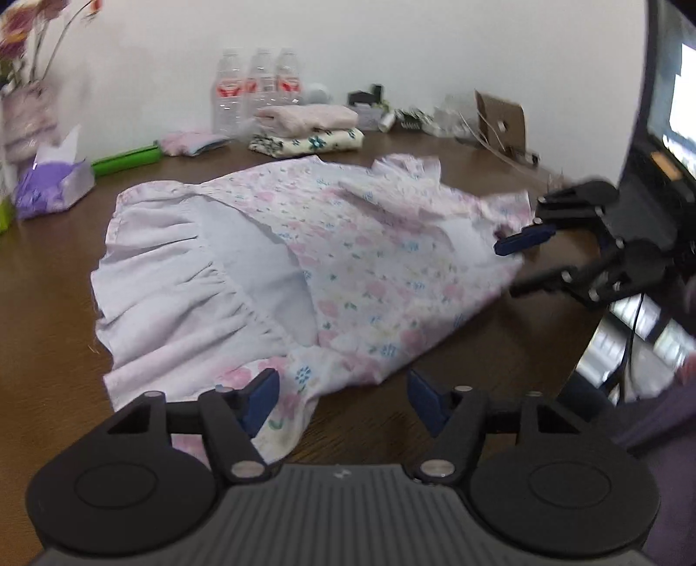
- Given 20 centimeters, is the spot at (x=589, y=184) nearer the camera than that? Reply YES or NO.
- NO
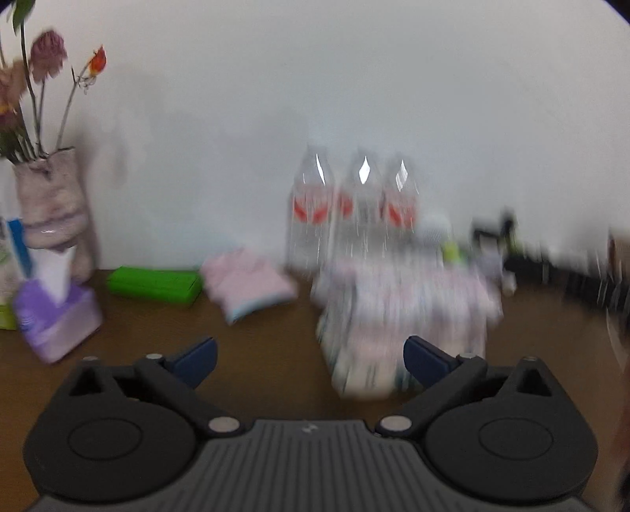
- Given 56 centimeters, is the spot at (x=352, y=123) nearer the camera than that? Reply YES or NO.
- YES
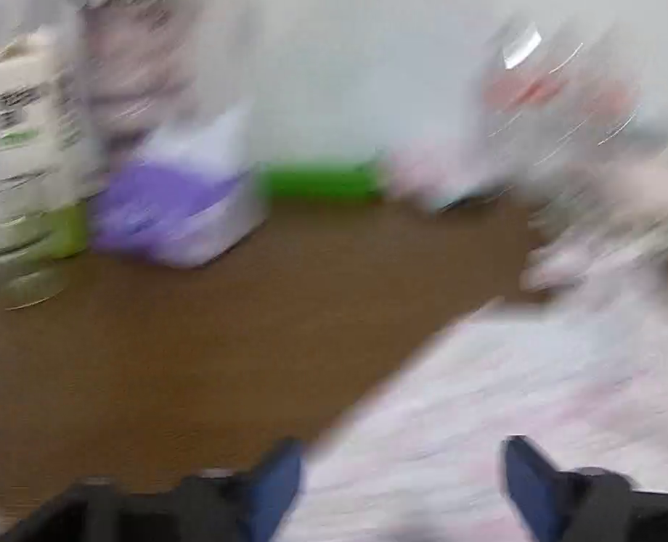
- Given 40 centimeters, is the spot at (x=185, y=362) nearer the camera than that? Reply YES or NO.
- YES
